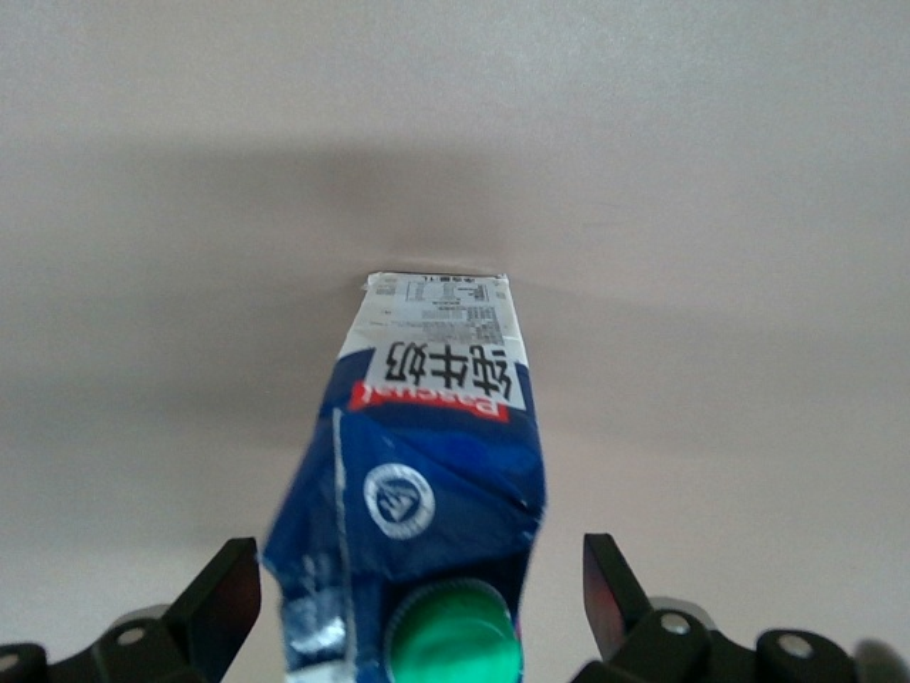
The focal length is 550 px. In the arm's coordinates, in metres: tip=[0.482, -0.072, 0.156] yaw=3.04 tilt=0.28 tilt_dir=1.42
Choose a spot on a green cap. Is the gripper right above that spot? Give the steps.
Green cap: pixel (451, 641)
Where the gripper would land: (422, 544)
Error right in the image ~ 0.009 m
Error up in the image ~ 0.009 m (measured in the arm's xy plane; from this camera angle, the point appears below the landing spot)
Image right, in the arm's axes = (cos(yaw), sin(yaw)) = (cos(3.04), sin(3.04)) = (-0.995, 0.101)
Image up, in the arm's axes = (-sin(yaw), cos(yaw)) = (-0.101, -0.995)
Move = error right * image right + error up * image up = 0.009 * (-0.995, 0.101) + 0.009 * (-0.101, -0.995) = (-0.010, -0.008) m
Target = tip + move = (0.482, -0.072) + (-0.010, -0.008) = (0.472, -0.080) m
Length of the move = sqrt((-0.010)**2 + (-0.008)**2) = 0.013 m
Lined up (within 0.02 m)? 0.013 < 0.02, so yes
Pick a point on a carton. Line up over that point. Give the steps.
Carton: pixel (434, 443)
Where the gripper would land: (422, 544)
Error right in the image ~ 0.005 m
Error up in the image ~ 0.039 m
Image right, in the arm's axes = (cos(yaw), sin(yaw)) = (cos(3.04), sin(3.04)) = (-0.995, 0.101)
Image up, in the arm's axes = (-sin(yaw), cos(yaw)) = (-0.101, -0.995)
Move = error right * image right + error up * image up = 0.005 * (-0.995, 0.101) + 0.039 * (-0.101, -0.995) = (-0.009, -0.038) m
Target = tip + move = (0.482, -0.072) + (-0.009, -0.038) = (0.473, -0.110) m
Length of the move = sqrt((-0.009)**2 + (-0.038)**2) = 0.039 m
Lined up before moving (within 0.02 m)? 0.039 >= 0.02, so no
